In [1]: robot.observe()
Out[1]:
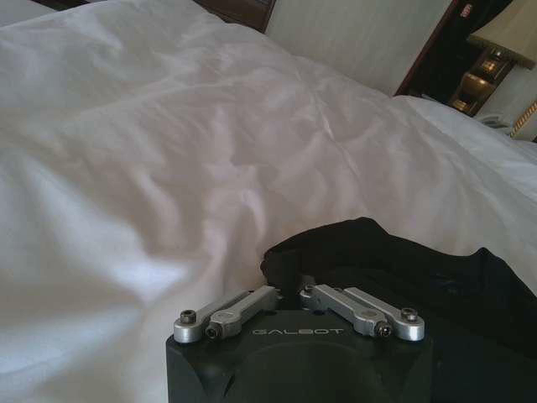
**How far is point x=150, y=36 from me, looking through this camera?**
25.2 in

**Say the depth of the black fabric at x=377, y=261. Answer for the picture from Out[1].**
12.1 in

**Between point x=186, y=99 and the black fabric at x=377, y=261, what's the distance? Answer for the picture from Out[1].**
12.5 in

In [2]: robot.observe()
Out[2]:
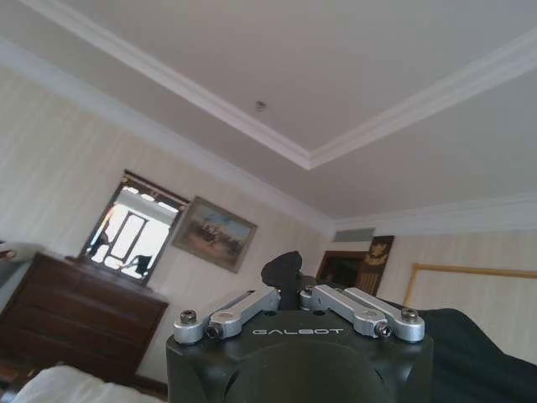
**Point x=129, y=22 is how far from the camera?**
90.2 in

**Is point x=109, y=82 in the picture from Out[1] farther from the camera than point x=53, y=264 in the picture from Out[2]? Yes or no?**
no

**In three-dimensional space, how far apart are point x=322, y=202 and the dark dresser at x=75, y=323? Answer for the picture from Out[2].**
103.9 in

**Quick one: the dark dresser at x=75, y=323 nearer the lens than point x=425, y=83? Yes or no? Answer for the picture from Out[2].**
no

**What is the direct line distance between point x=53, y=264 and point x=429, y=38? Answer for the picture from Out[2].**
119.1 in

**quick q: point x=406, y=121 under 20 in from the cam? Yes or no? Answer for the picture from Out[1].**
no

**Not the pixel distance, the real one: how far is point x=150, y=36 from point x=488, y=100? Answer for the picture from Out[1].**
97.0 in

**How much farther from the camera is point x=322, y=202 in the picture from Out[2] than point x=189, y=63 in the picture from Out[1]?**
124.9 in

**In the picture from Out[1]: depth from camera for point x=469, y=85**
84.0 in

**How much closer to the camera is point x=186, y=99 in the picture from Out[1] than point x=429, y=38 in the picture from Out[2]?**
42.6 in

